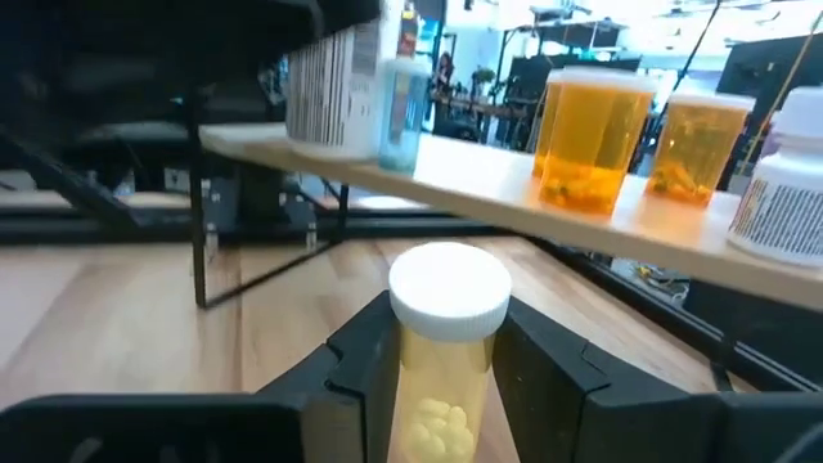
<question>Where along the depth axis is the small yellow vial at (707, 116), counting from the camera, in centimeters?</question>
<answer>25 centimeters</answer>
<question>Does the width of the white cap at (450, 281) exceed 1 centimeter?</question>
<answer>yes</answer>
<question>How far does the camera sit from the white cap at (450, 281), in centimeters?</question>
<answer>9 centimeters</answer>
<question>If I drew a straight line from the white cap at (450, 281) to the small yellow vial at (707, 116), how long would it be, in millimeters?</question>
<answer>248 millimeters</answer>
